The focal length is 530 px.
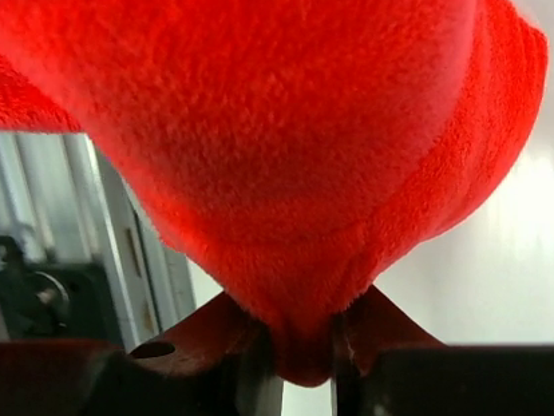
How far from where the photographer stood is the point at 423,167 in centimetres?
8.4

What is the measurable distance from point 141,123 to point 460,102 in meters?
0.050

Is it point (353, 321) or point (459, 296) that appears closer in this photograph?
point (353, 321)

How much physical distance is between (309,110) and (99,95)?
0.083ft

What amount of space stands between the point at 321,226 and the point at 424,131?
2.1cm

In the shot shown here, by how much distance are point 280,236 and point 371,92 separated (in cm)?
2.7

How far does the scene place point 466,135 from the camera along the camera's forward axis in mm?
89

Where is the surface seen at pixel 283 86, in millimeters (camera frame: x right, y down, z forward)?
(1, -15, 64)

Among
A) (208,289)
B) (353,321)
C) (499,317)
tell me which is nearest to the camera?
(353,321)

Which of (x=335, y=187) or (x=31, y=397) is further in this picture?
(x=335, y=187)

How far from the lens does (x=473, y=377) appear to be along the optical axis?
3.2cm

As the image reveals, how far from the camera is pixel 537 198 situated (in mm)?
218

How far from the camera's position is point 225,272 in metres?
0.086

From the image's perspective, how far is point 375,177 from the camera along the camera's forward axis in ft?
0.252

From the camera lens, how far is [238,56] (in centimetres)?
6.1

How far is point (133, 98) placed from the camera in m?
0.064

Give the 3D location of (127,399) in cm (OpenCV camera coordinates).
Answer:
(-1.1, 1.4, 4.1)

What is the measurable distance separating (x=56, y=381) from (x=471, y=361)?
2.6cm

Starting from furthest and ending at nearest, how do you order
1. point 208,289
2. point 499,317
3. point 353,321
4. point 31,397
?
point 208,289 > point 499,317 > point 353,321 > point 31,397

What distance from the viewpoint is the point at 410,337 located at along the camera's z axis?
0.256 ft

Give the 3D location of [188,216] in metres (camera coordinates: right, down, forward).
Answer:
(-0.013, 0.001, 0.080)

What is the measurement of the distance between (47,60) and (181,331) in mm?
45

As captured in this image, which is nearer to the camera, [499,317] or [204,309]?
[204,309]
